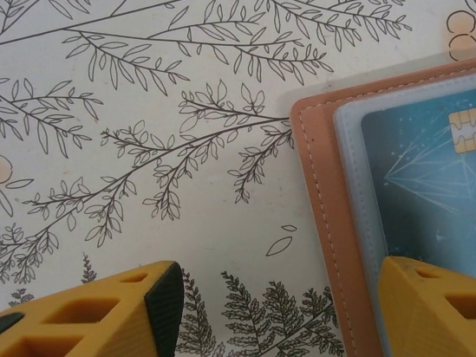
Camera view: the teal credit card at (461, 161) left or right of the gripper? right
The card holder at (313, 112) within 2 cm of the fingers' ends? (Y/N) N
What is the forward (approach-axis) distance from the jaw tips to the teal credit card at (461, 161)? 1.3 cm
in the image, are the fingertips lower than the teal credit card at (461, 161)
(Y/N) Y
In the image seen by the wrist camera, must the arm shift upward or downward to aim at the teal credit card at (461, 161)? up
